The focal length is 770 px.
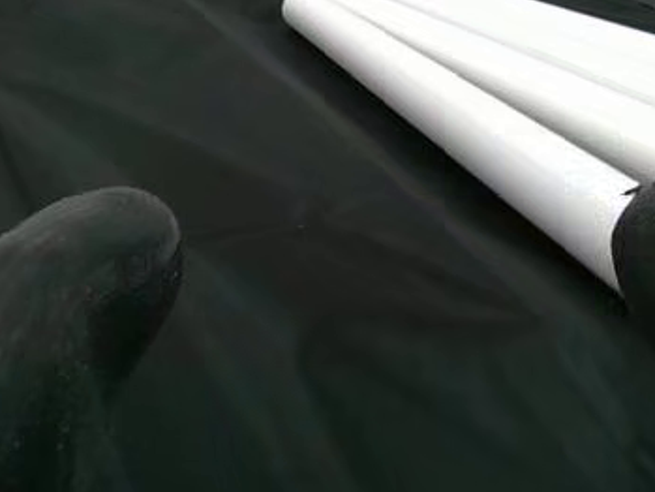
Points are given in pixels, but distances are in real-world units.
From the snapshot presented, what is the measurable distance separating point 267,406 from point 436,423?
0.138ft

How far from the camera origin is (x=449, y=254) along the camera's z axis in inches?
9.77

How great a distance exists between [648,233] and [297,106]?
0.853 ft

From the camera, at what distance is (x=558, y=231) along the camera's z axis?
25.3 cm

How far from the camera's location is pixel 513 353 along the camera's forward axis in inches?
8.27

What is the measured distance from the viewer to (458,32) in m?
0.39

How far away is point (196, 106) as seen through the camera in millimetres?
336

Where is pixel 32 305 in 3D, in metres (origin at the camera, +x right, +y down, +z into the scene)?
(-0.026, 0.005, 0.068)

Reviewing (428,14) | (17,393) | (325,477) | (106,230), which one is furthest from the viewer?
(428,14)

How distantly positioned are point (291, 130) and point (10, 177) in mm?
112

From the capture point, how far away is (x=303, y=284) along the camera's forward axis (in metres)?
0.24

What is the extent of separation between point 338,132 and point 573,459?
0.578 ft

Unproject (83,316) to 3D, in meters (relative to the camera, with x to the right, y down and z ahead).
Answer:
(-0.023, 0.006, 0.072)

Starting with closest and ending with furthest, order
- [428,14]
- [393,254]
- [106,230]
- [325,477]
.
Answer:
[106,230] < [325,477] < [393,254] < [428,14]

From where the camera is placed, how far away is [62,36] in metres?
0.40

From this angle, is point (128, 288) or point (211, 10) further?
point (211, 10)

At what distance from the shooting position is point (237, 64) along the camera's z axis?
1.228 ft

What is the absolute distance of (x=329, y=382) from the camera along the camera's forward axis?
8.05 inches

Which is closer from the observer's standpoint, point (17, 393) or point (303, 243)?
point (17, 393)

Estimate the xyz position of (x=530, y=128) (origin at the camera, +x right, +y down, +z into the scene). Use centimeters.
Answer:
(7.7, -4.5, 28.7)

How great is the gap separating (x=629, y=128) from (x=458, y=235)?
0.09 metres

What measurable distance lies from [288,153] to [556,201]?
0.11 metres

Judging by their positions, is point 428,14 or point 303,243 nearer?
point 303,243
